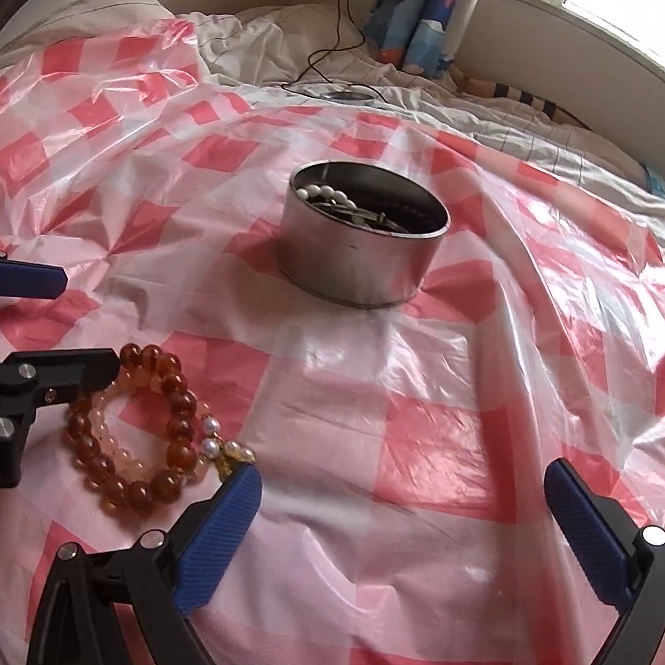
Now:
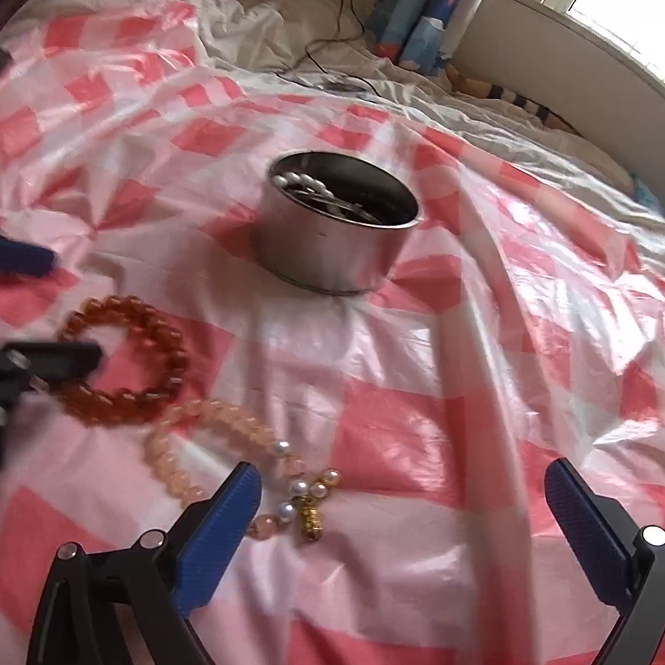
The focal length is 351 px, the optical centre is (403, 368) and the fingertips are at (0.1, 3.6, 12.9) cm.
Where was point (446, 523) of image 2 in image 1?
[495, 537]
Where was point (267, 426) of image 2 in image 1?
[310, 446]
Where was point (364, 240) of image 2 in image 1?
[395, 250]
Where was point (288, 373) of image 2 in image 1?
[327, 391]
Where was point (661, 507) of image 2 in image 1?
out of view
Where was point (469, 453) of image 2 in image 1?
[514, 464]
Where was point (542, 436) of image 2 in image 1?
[586, 441]
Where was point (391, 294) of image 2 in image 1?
[425, 304]
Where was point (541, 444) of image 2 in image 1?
[585, 449]
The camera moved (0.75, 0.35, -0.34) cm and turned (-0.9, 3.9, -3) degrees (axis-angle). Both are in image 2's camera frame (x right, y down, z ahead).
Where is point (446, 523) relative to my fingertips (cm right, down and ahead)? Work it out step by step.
Same point in image 1: (495, 537)
Lens distortion: too large to triangulate
Depth ≈ 12.3 cm
Right of the camera ≈ 1.6 cm
Down from the camera ≈ 5.9 cm
Offset = (right, down, depth) − fingertips = (1.6, 5.9, 12.3) − (0.1, 3.6, 12.9) = (1.5, 2.3, -0.6) cm
Would closing now pinch that exact spot? no
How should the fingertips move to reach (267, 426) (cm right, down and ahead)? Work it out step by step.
Same point in image 1: (310, 446)
Lens distortion: too large to triangulate
Depth ≈ 13.0 cm
Right of the camera ≈ -5.4 cm
Down from the camera ≈ 2.3 cm
Offset = (right, down, depth) − fingertips = (-5.4, 2.3, 13.0) − (0.1, 3.6, 12.9) = (-5.5, -1.3, 0.1) cm
Would closing now pinch that exact spot? no
